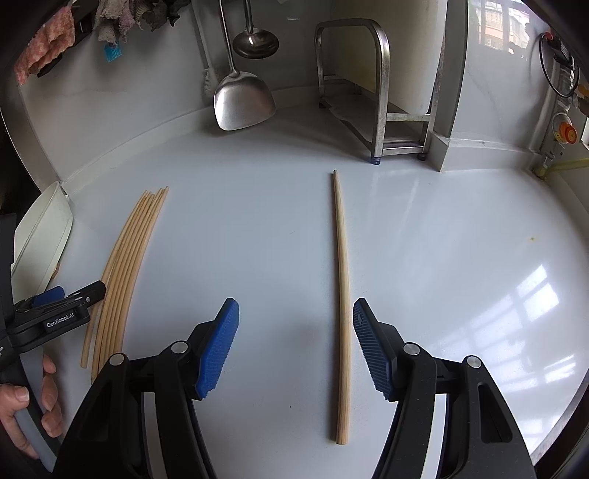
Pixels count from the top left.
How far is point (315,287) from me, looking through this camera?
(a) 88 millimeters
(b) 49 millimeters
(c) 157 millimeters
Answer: c
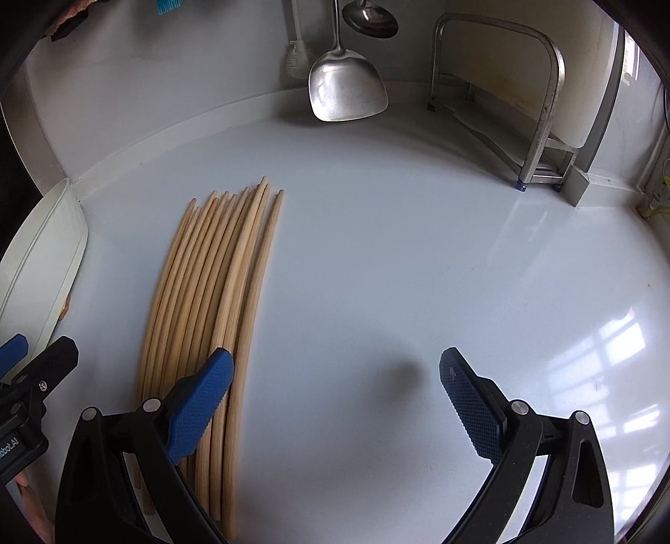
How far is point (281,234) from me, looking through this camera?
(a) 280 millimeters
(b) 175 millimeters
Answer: b
